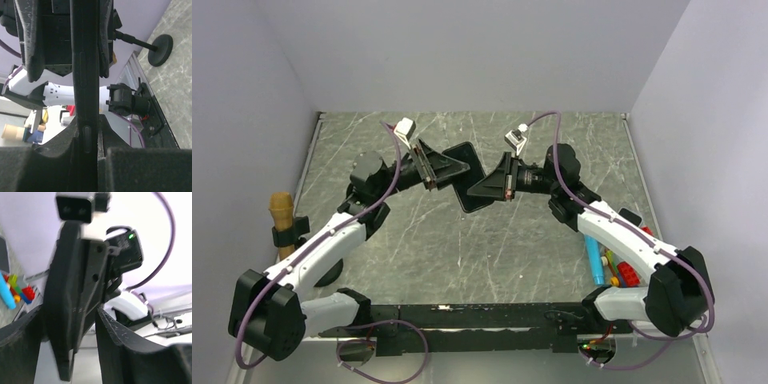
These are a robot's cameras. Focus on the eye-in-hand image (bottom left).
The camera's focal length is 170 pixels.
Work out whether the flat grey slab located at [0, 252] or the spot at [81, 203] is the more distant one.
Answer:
The flat grey slab located at [0, 252].
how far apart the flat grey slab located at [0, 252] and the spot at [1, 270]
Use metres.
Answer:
Around 0.075 meters.
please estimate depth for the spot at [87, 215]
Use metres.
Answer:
Around 0.195 meters.
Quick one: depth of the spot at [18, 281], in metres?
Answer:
Around 0.558 meters.
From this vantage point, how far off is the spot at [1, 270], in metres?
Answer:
Around 0.552 meters.
